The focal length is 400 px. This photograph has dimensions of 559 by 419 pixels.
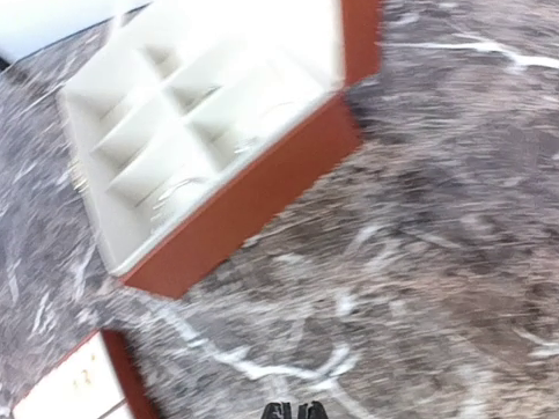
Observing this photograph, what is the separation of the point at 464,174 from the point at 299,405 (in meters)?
0.170

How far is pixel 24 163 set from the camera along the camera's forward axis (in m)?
0.434

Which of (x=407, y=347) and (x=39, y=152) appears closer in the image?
(x=407, y=347)

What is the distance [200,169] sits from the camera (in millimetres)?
295

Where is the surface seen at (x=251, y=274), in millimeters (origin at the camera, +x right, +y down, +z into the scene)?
(-18, 42, 255)

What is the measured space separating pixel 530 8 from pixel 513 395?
277mm

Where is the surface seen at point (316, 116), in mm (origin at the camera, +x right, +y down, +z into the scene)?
(20, -51, 212)

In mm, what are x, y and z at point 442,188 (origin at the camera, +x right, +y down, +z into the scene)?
(98, -13, 226)

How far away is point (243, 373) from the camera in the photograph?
0.233 metres

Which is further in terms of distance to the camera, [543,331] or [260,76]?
[260,76]

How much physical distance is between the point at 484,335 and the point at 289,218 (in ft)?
0.461

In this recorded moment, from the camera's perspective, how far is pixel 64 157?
39.5cm

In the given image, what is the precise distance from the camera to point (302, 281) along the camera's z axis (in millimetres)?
240

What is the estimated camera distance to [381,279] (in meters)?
0.222

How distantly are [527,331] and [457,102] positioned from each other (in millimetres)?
152

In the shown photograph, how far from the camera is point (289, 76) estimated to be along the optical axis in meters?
0.272

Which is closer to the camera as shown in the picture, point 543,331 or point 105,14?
point 543,331

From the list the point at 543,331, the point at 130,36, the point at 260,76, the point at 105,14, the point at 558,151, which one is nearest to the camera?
the point at 543,331

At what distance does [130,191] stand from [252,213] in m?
0.114

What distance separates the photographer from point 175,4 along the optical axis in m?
0.333

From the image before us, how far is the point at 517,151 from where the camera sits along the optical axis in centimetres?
21.3

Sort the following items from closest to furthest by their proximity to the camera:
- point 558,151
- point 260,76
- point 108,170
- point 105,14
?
1. point 558,151
2. point 260,76
3. point 108,170
4. point 105,14

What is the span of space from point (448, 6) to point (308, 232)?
0.214m
